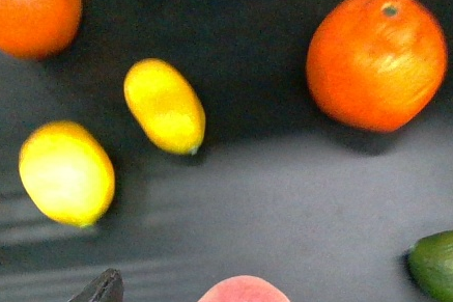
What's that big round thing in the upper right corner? It looks like an orange fruit, such as an orange or a tangerine.
Would a 9 inches advance of the TCP along its approach vector fall short of the bright yellow oval lemon at (65, 172)? Write 1 for yes and 0 for no. 0
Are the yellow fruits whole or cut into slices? Whole, not sliced
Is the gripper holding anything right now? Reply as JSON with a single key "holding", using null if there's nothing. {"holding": null}
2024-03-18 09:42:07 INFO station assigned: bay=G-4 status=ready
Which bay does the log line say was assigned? The log line says the assigned bay is G-4.
